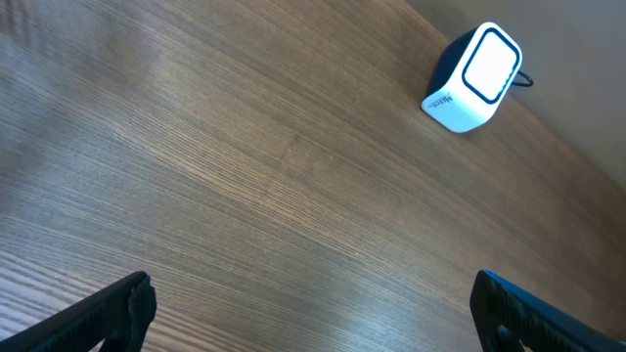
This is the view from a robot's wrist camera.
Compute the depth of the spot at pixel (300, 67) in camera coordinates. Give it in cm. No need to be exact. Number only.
39

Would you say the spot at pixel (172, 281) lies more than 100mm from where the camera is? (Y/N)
Y

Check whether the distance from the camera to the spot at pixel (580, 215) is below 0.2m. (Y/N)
N

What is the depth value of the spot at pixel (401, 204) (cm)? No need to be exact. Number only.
42

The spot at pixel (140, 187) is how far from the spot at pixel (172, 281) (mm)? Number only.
94

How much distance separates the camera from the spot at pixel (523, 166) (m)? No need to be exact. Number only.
0.54

